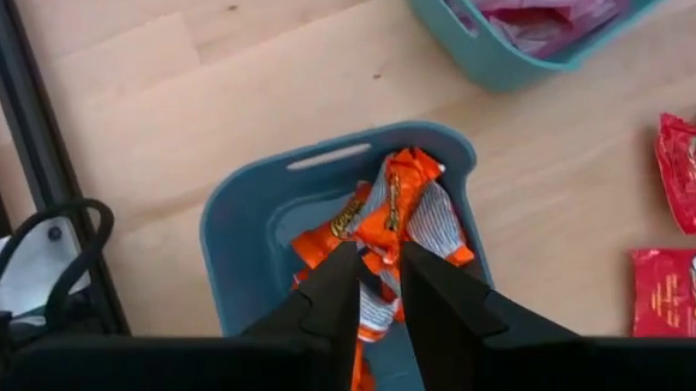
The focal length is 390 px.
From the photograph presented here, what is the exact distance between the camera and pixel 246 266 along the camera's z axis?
22.9cm

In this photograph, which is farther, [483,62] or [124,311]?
[124,311]

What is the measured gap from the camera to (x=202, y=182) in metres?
0.274

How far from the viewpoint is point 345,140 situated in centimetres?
19.5

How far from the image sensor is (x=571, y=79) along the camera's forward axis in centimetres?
27.9

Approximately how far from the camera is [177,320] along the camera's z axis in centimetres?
26.6

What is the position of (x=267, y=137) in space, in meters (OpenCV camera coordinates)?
(-0.058, -0.042, 0.276)

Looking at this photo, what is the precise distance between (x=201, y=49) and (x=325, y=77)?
0.094m

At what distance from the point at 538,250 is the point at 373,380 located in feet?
0.469

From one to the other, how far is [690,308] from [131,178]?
385 mm

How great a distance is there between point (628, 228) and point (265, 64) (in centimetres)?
28.0

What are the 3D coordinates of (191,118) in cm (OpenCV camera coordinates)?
(-11.3, -5.6, 27.7)

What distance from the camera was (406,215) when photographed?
226 mm

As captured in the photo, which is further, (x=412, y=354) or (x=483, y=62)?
(x=412, y=354)

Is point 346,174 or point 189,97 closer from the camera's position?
point 346,174

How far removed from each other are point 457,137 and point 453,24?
0.087 meters

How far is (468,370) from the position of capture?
63 mm

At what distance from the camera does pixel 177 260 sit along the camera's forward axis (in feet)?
0.885

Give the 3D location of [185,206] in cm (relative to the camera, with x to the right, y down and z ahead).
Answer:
(-11.5, 0.8, 27.2)

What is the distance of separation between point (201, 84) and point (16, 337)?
185 mm

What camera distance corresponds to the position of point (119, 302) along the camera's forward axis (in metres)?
0.267
